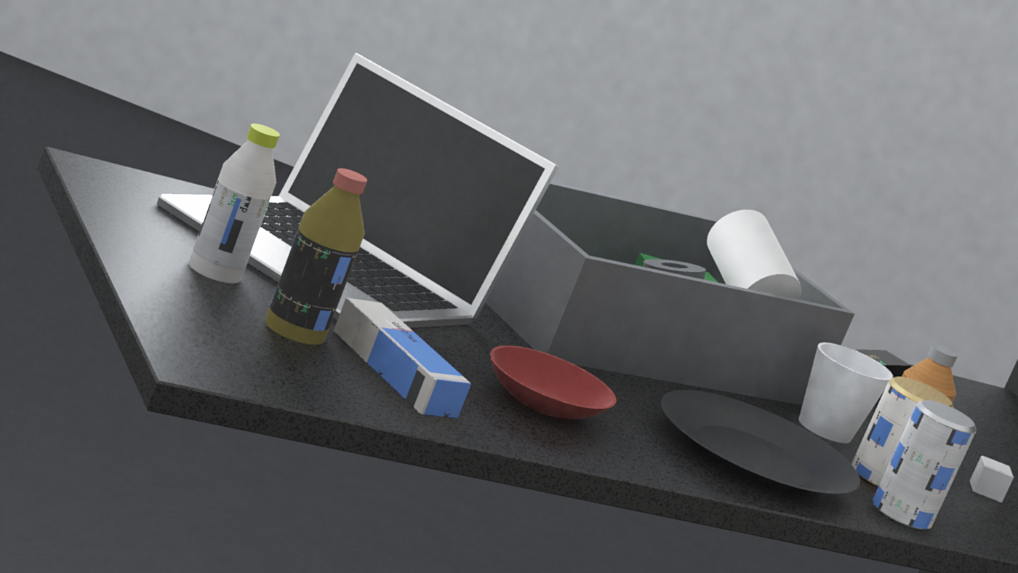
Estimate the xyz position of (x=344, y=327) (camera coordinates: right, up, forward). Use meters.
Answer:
(-0.162, -0.040, 2.306)

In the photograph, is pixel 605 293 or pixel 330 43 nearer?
pixel 605 293

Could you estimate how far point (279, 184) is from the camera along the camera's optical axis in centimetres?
539.1

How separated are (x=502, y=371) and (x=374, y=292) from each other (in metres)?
0.209

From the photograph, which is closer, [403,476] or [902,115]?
[403,476]

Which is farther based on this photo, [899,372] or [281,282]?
[899,372]

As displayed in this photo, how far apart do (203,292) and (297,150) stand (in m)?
3.303

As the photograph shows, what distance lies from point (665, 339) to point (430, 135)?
1.115ft

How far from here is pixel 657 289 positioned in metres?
2.519

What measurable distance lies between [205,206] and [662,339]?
0.513 meters

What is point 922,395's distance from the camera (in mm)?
2483

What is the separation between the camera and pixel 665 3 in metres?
5.397

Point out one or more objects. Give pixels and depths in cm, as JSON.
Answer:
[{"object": "bowl", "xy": [550, 383], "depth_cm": 239.3}, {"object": "plate", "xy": [759, 443], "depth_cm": 248.1}]

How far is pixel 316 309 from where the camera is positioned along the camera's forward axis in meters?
2.246

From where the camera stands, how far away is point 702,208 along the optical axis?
216.96 inches

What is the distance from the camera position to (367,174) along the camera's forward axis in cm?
259.7

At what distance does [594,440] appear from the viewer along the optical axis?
230.6 cm

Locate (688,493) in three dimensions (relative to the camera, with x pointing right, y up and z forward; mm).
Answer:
(174, -199, 2265)
